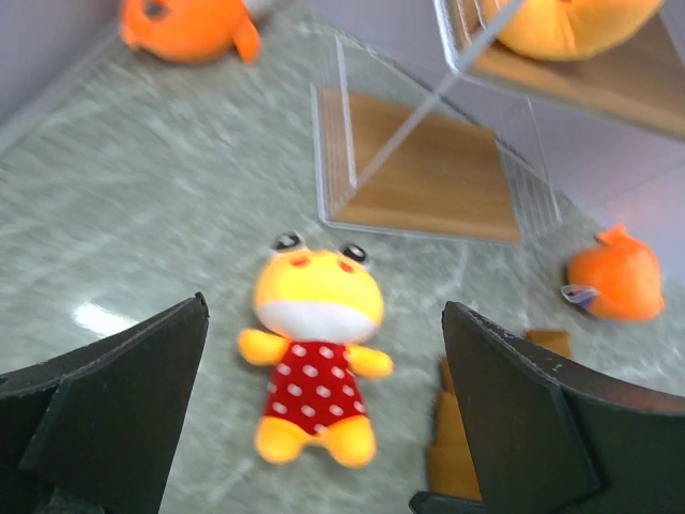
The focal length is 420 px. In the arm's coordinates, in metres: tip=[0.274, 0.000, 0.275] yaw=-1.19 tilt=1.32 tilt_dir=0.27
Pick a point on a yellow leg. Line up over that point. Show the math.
Yellow leg: at (282, 439)
Where the gripper would land: (206, 387)
Gap right in the image ≈ 0.056 m
Gap up in the image ≈ -0.041 m
Image right, in the arm's axes = (cos(yaw), sin(yaw)) = (cos(-1.19), sin(-1.19)) = (0.372, -0.928)
Image up, in the arm's axes = (-sin(yaw), cos(yaw)) = (0.928, 0.372)
Move = gap right · image right + gap up · image up = 0.056 · (0.372, -0.928) + (-0.041) · (0.928, 0.372) = (-0.017, -0.067) m
Target = tip + move = (0.274, 0.000) + (-0.017, -0.067) = (0.257, -0.067) m
Distance to move = √((-0.017)² + (-0.067)²) = 0.069 m
Lined up before the move (within 0.02 m)? 0.069 ≥ 0.02, so no
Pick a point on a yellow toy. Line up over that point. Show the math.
Yellow toy: at (317, 297)
Where the gripper would land: (206, 387)
Gap right in the image ≈ 0.068 m
Gap up in the image ≈ 0.070 m
Image right, in the arm's axes = (cos(yaw), sin(yaw)) = (cos(-1.19), sin(-1.19)) = (0.372, -0.928)
Image up, in the arm's axes = (-sin(yaw), cos(yaw)) = (0.928, 0.372)
Move = gap right · image right + gap up · image up = 0.068 · (0.372, -0.928) + 0.070 · (0.928, 0.372) = (0.090, -0.037) m
Target = tip + move = (0.274, 0.000) + (0.090, -0.037) = (0.364, -0.037) m
Distance to move = √(0.090² + (-0.037)²) = 0.097 m
Lined up before the move (within 0.02 m)? 0.097 ≥ 0.02, so no
